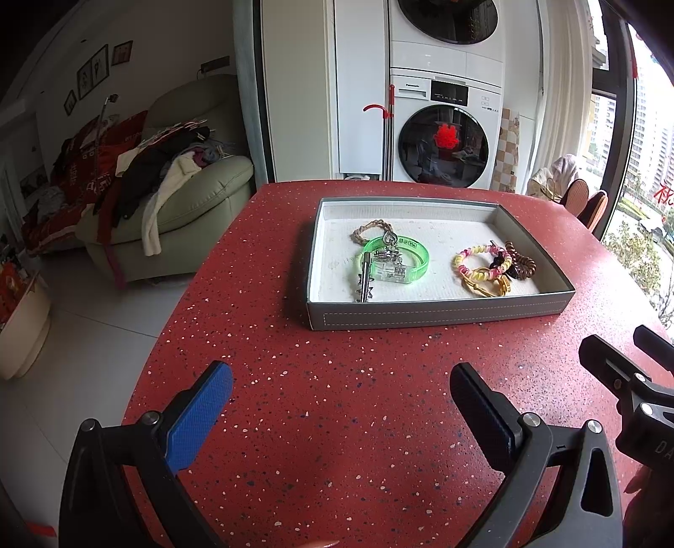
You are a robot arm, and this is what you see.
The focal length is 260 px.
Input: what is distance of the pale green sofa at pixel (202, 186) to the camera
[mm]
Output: 792 millimeters from the camera.
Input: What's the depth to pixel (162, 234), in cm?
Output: That's 85.5 centimeters.
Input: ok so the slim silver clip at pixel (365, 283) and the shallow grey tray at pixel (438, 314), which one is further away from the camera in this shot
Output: The slim silver clip is further.
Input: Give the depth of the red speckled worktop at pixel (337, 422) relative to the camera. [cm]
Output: Estimated at 16.6 centimeters.
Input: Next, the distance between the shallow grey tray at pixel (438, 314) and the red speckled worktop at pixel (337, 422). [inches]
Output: Close to 4.8 inches.
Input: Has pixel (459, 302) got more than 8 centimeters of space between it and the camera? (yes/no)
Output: Yes
